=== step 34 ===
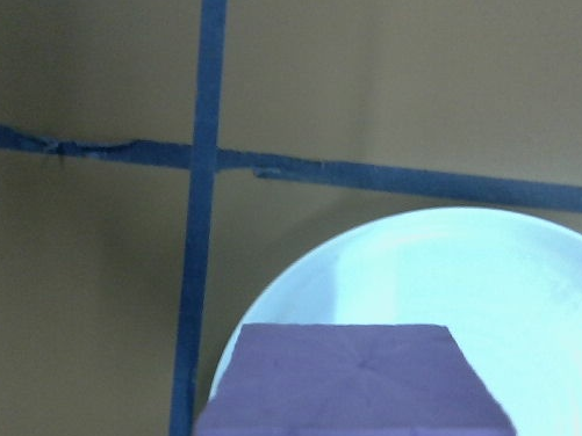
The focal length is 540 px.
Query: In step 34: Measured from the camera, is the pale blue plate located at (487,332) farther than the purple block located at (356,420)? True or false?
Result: True.
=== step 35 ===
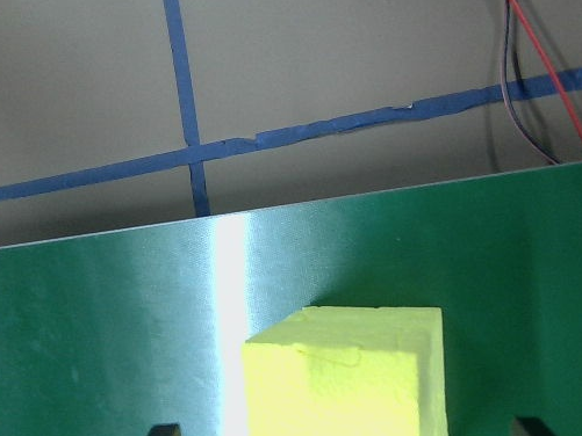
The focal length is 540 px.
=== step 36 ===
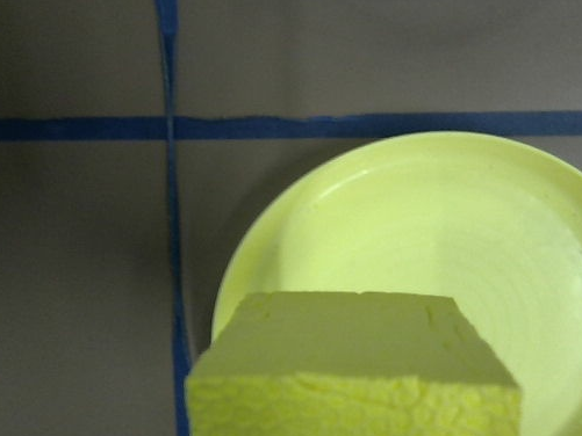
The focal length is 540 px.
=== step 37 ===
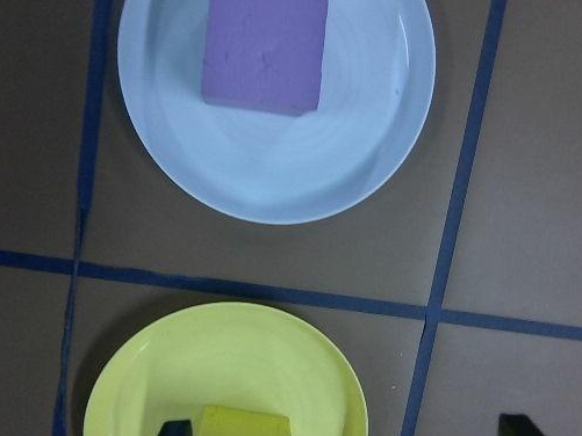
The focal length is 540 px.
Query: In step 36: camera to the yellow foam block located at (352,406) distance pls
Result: 9.9 cm.
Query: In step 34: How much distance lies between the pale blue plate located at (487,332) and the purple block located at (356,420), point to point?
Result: 13.2 cm.
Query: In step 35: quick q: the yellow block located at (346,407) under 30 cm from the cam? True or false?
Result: True.
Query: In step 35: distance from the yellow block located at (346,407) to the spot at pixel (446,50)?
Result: 18.8 cm.
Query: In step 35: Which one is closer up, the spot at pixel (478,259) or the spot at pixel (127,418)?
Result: The spot at pixel (478,259).
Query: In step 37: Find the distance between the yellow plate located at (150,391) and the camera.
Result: 36.4 cm.
